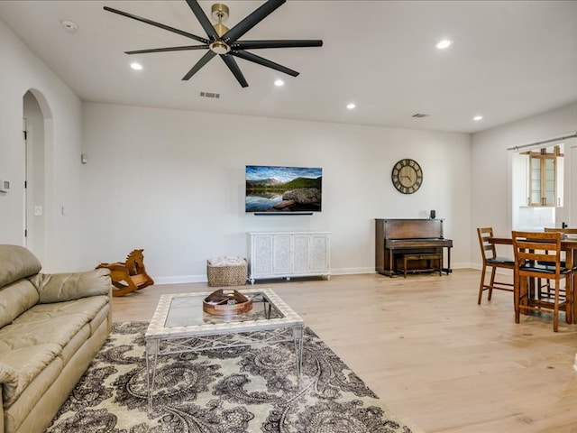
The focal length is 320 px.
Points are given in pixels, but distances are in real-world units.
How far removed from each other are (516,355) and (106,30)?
462 cm

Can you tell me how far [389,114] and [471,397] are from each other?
4.61 metres

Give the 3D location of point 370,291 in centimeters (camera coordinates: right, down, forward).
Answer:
(123, 112, 482)

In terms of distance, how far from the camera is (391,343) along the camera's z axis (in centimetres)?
290

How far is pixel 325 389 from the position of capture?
2.12 meters

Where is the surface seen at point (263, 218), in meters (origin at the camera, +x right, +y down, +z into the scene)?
(-0.44, 0.04, 5.75)

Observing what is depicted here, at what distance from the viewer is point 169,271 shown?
17.6 feet

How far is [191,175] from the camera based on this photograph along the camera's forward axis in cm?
546

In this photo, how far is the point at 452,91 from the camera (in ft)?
14.9

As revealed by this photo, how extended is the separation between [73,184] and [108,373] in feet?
11.2

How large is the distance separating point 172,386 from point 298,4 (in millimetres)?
3008

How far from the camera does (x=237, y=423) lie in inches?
69.7

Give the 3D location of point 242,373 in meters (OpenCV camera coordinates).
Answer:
(-0.33, 1.13, 2.32)

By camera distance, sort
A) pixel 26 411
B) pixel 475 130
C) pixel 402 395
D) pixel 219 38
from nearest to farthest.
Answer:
pixel 26 411 < pixel 402 395 < pixel 219 38 < pixel 475 130

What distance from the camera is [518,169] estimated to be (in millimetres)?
6098

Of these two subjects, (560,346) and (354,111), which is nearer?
(560,346)

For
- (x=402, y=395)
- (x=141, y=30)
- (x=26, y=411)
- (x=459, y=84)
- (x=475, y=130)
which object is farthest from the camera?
(x=475, y=130)

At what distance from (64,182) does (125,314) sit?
2.09 meters

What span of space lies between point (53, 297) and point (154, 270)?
8.73ft

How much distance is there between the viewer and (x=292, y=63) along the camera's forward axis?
3.69 meters

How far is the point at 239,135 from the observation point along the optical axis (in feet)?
18.6

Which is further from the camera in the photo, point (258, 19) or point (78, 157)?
point (78, 157)

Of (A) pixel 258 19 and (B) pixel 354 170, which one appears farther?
(B) pixel 354 170
